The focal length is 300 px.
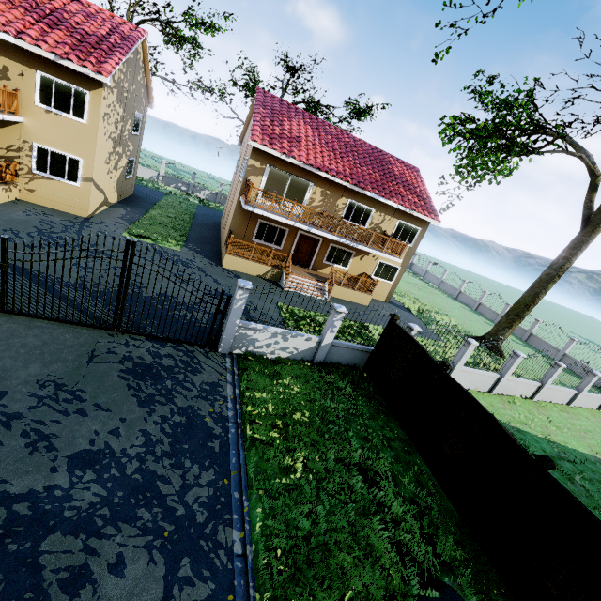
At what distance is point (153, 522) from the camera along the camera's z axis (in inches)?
195

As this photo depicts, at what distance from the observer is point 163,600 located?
13.8ft

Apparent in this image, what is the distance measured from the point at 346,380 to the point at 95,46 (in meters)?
18.9

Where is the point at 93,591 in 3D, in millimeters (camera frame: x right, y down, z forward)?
(-2778, 3899, 4031)

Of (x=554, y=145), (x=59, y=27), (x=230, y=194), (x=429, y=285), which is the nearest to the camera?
(x=59, y=27)

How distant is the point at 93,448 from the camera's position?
5.66m

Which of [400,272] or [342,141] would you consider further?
[400,272]

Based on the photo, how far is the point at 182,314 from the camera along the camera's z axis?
11055mm

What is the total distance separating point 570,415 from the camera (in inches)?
611

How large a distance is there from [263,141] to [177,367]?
1294 centimetres

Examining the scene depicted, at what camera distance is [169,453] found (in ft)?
20.1

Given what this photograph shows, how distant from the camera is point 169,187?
3194 cm

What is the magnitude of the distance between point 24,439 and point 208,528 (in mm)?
3653

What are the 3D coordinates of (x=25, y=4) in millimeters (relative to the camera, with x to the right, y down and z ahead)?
(-12226, -13187, 13375)

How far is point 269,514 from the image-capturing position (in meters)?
5.79

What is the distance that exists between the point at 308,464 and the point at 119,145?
67.9 ft

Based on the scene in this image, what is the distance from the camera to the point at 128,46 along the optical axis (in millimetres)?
15203

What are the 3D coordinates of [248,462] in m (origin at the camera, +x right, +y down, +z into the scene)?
(-1.15, 3.59, 6.66)

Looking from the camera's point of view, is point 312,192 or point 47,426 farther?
point 312,192

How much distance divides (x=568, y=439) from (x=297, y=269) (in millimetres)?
15470

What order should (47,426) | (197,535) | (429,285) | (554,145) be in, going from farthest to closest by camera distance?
(429,285), (554,145), (47,426), (197,535)

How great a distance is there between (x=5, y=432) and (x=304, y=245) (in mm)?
16538

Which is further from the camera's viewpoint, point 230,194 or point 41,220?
point 230,194
